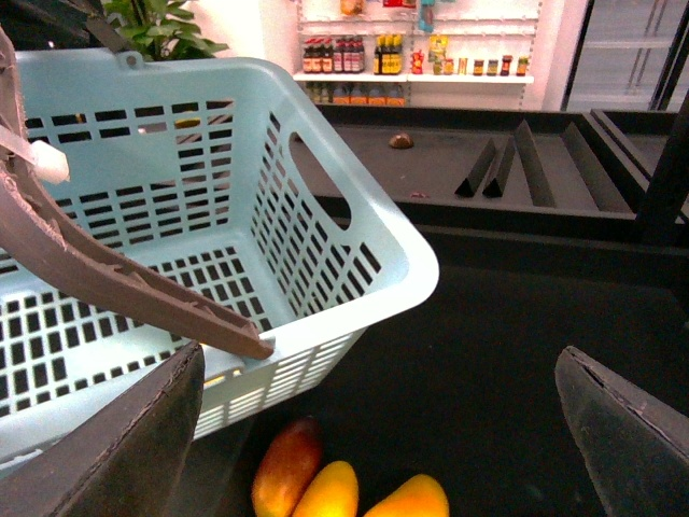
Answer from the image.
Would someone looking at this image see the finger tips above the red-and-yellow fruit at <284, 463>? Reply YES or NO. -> YES
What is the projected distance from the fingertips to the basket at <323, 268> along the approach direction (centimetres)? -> Around 25.4 cm
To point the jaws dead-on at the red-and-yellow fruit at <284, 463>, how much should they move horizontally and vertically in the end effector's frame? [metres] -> Left: 0.071 m, down: 0.331 m
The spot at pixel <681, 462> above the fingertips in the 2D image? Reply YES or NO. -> NO
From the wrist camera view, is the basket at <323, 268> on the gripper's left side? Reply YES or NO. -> YES
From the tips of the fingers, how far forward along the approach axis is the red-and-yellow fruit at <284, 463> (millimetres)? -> Around 203 mm
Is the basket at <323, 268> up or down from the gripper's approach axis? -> Down
